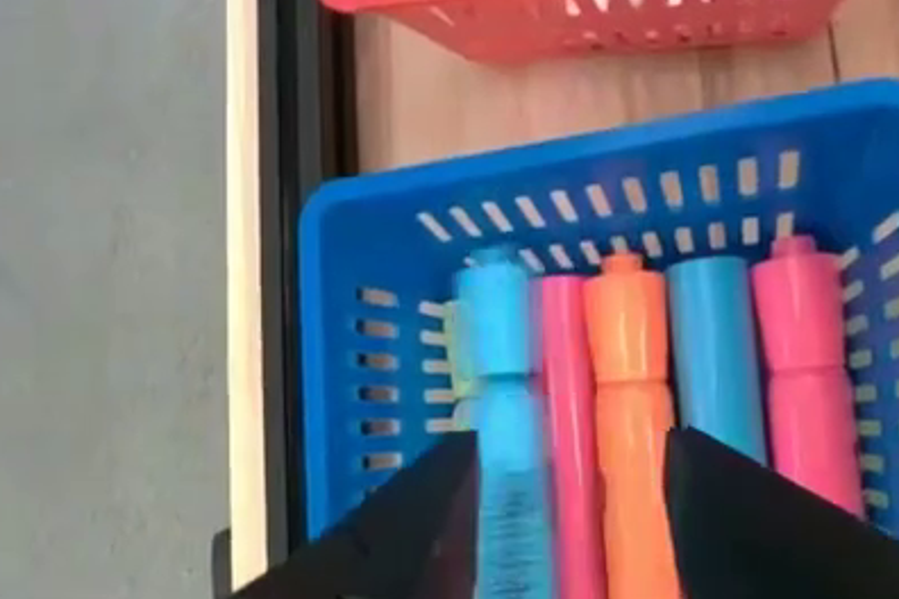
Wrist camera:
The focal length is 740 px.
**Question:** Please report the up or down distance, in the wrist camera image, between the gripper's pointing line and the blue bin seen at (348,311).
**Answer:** 9 mm up

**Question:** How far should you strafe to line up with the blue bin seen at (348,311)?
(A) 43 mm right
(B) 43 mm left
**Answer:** (B)

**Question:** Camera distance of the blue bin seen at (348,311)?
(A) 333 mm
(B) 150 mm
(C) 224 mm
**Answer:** (B)

